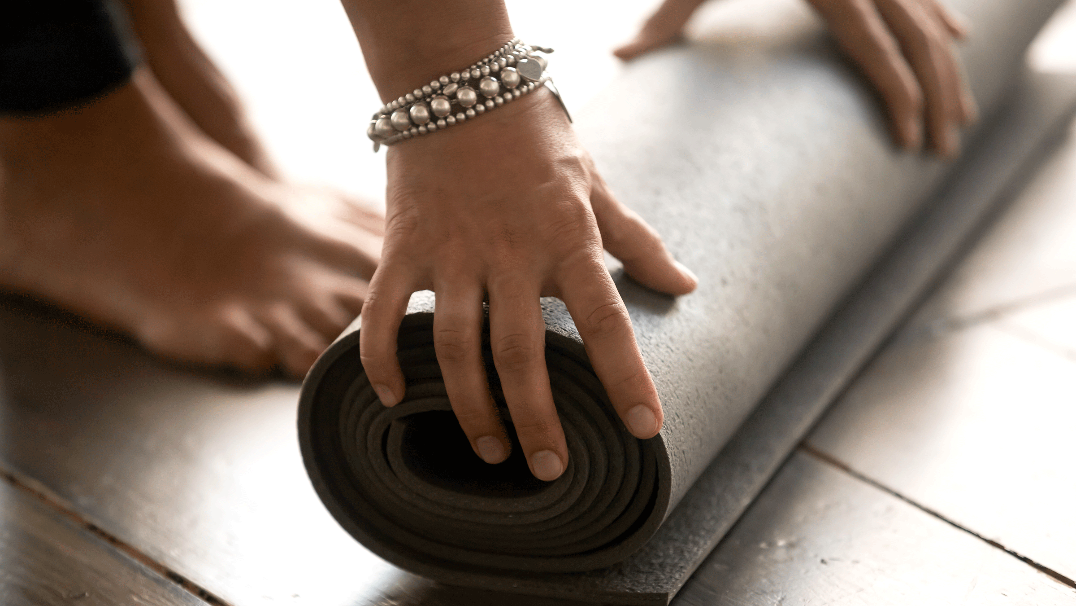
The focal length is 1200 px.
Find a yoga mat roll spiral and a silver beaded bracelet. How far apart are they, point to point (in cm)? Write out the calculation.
Yoga mat roll spiral: pixel (469, 493), depth: about 41.8 cm
Silver beaded bracelet: pixel (461, 96), depth: about 39.5 cm
Gap across the image: about 13.5 cm
Depth gap = 41.8 - 39.5 = 2.3 cm
Total distance = sqrt(gap across the image^2 + depth gap^2) = sqrt(13.5^2 + 2.3^2) = 13.7 cm
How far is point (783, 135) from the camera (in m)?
0.52
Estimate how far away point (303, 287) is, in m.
0.58
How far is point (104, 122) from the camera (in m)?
0.62
